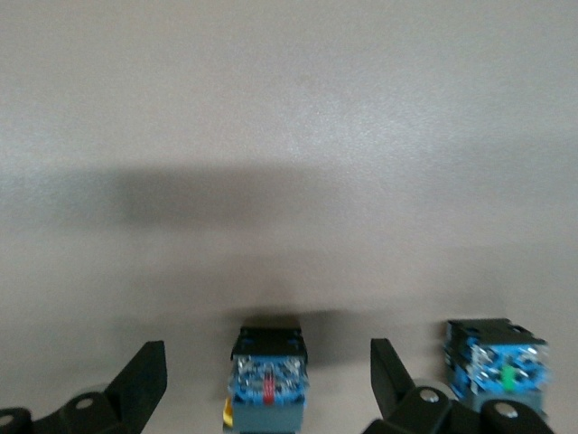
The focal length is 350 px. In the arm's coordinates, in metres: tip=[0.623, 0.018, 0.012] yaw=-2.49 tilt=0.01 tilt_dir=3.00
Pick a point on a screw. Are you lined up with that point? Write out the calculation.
Screw: pixel (504, 409)
Going straight down, the gripper lands at: (268, 345)
Offset right in the picture ≈ 0.069 m
Offset up in the picture ≈ 0.016 m (as if seen from straight overhead; perspective puts the point's pixel below the landing spot)
Picture right, in the arm's axes = (cos(yaw), sin(yaw)) = (cos(-2.49), sin(-2.49)) = (-0.795, -0.606)
Picture up, in the arm's axes = (-sin(yaw), cos(yaw)) = (0.606, -0.795)
Move = offset right × picture right + offset up × picture up = 0.069 × (-0.795, -0.606) + 0.016 × (0.606, -0.795) = (-0.045, -0.055) m
Target = tip + move = (0.623, 0.018) + (-0.045, -0.055) = (0.578, -0.037) m
Length of the move = √((-0.045)² + (-0.055)²) = 0.071 m
Lined up (within 0.02 m)? 0.071 ≥ 0.02, so no
